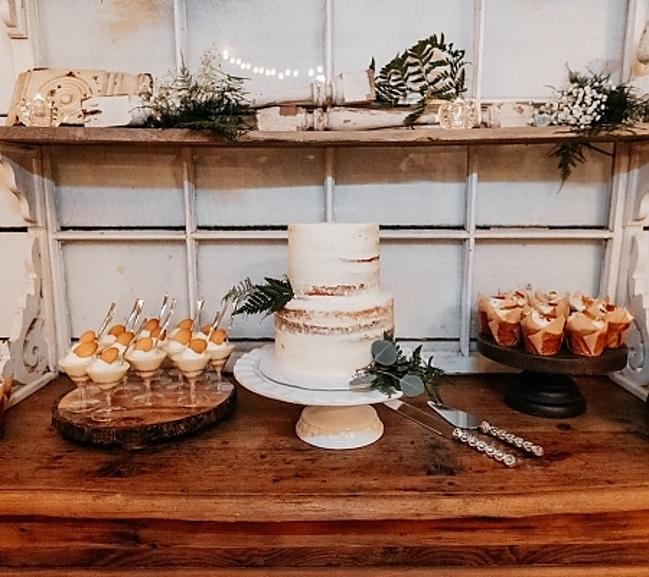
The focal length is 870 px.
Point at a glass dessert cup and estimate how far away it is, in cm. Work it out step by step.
Location: (107, 388)
Edge pixels: (103, 421), (116, 362)
Span in pixels = √((116 - 103)² + (421 - 362)²) = 60 px
Physical span ≈ 10.1 cm
Depth = focal length · physical span / span in pixels = 870 · 10.1 / 60 = 146.4 cm
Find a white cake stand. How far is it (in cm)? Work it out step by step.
Location: (319, 407)
Edge pixels: (234, 367), (381, 434)
Span in pixels = √((381 - 234)² + (434 - 367)²) = 162 px
Physical span ≈ 26.8 cm
Depth = focal length · physical span / span in pixels = 870 · 26.8 / 162 = 143.9 cm
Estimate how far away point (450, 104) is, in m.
1.576
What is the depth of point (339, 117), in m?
1.557
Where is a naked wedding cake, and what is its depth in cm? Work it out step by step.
Location: (330, 305)
Edge pixels: (318, 388), (343, 224)
Span in pixels = √((343 - 318)² + (388 - 224)²) = 166 px
Physical span ≈ 26.8 cm
Depth = focal length · physical span / span in pixels = 870 · 26.8 / 166 = 140.5 cm
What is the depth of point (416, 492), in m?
1.289
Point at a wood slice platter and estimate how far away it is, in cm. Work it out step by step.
Location: (143, 420)
Edge pixels: (56, 429), (232, 410)
Span in pixels = √((232 - 56)² + (429 - 410)²) = 177 px
Physical span ≈ 29.0 cm
Depth = focal length · physical span / span in pixels = 870 · 29.0 / 177 = 142.5 cm
